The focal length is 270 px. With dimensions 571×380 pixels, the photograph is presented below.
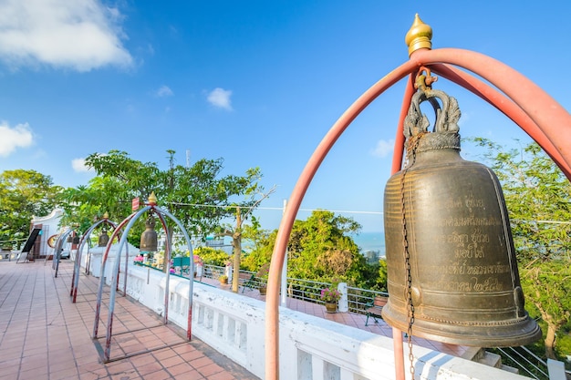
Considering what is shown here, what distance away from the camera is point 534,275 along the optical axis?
805 centimetres

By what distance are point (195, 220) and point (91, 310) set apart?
161 inches

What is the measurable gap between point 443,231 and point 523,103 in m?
0.47

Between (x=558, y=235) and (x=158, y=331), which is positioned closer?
(x=158, y=331)

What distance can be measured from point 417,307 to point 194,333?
3.65 meters

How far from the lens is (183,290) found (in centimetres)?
411

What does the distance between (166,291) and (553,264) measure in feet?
34.5

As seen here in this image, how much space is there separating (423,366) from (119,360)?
3277 mm

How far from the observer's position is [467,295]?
917 mm

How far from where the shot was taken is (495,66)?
937 mm

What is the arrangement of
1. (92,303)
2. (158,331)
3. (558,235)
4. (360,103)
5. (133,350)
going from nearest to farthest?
(360,103) → (133,350) → (158,331) → (92,303) → (558,235)

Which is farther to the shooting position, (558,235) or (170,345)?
(558,235)

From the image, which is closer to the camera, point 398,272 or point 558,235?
point 398,272

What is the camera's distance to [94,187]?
952cm

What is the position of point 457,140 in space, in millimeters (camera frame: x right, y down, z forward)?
(689, -197, 1084)

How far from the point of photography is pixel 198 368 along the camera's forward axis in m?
2.88

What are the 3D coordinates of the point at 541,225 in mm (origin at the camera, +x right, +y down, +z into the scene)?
(7711, 1072, 8148)

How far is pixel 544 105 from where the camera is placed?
79 cm

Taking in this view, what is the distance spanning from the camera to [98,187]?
9.17 m

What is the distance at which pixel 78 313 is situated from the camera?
17.3ft

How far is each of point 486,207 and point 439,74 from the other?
2.45 feet

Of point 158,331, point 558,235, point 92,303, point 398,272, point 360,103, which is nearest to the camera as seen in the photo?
point 398,272

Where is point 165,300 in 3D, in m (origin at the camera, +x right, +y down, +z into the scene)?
(-1.96, 1.80, 4.41)
